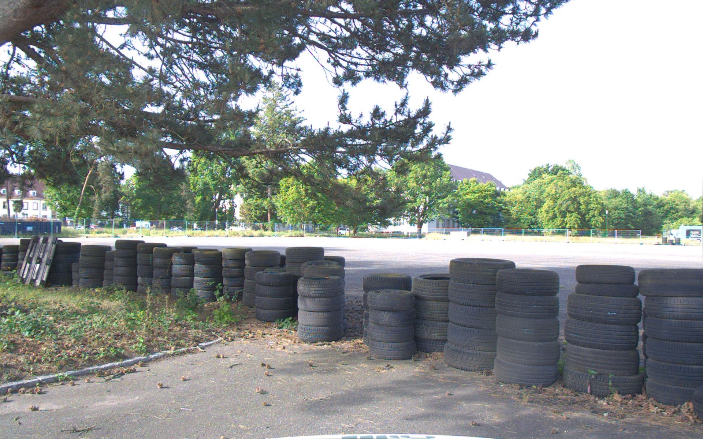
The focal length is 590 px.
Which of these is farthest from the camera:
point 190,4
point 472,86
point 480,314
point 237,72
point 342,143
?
point 342,143

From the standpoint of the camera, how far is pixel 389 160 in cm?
953

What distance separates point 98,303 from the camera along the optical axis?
32.5ft

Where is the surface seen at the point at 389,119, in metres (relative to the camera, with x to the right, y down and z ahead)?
(0.59, -1.68, 10.79)

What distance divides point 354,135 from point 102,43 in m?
6.24

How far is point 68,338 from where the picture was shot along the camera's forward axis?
6575mm

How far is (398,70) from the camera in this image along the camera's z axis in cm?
953

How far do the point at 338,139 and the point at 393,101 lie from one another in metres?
1.35

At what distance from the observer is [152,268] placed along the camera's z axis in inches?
498

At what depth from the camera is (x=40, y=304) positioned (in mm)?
9189

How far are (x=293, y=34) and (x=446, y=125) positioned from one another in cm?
651

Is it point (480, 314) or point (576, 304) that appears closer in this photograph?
point (576, 304)

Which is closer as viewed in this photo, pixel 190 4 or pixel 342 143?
pixel 190 4

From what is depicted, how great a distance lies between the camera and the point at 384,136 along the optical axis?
36.7 feet

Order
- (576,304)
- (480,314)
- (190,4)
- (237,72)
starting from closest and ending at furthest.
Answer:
(190,4) < (237,72) < (576,304) < (480,314)

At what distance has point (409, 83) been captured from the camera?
978 cm

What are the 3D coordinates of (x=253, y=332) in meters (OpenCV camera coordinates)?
(-1.50, 1.61, 8.56)

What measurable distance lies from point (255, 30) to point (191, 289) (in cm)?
897

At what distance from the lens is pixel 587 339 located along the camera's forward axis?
18.4 ft

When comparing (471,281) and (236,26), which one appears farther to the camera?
(471,281)

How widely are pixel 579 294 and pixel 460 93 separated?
13.8 feet

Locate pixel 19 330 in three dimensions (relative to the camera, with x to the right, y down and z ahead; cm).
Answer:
(-376, 121, 659)

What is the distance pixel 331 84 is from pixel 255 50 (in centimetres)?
678
